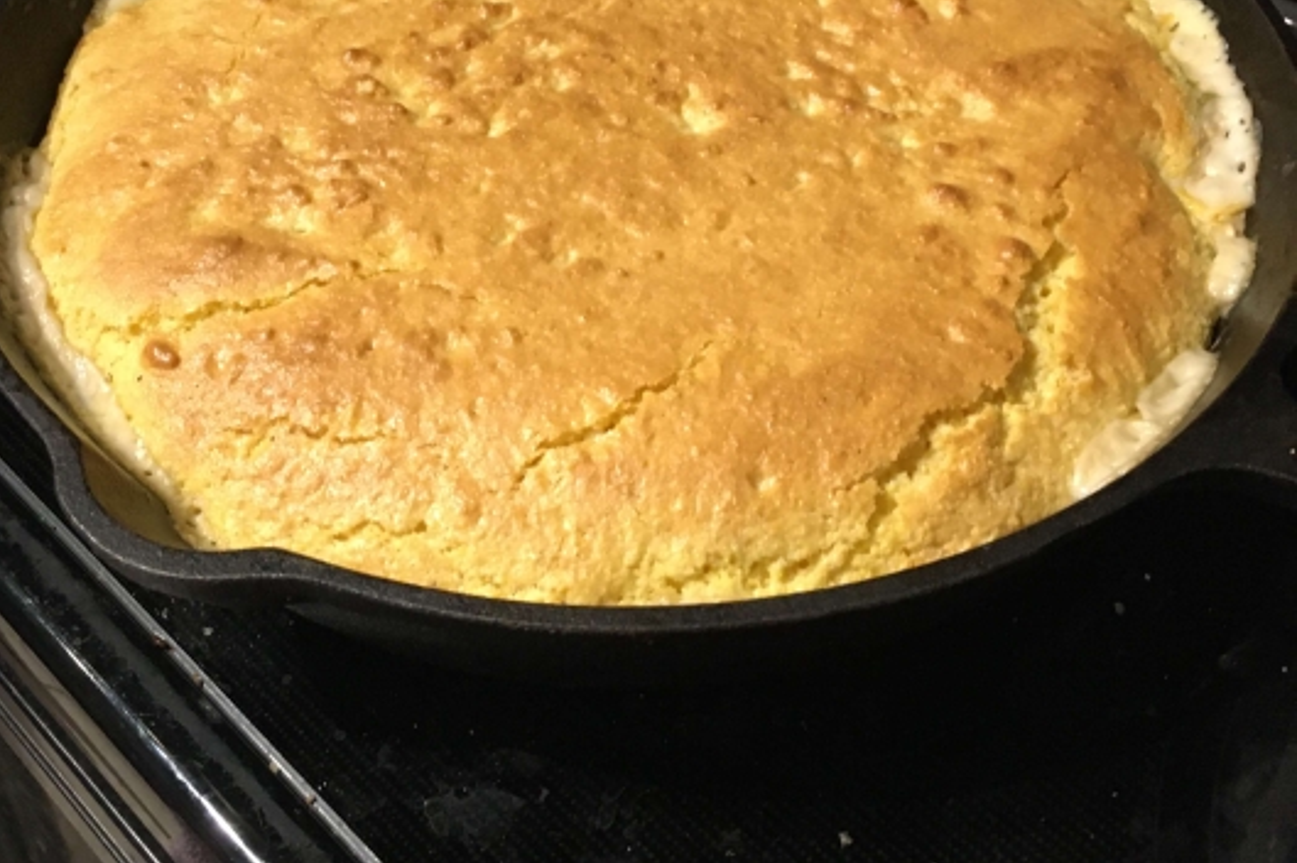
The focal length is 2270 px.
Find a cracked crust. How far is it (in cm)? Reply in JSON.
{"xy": [621, 216], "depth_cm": 51.2}
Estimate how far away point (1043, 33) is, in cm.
56.4
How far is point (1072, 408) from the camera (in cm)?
49.5
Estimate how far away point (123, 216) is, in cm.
52.5
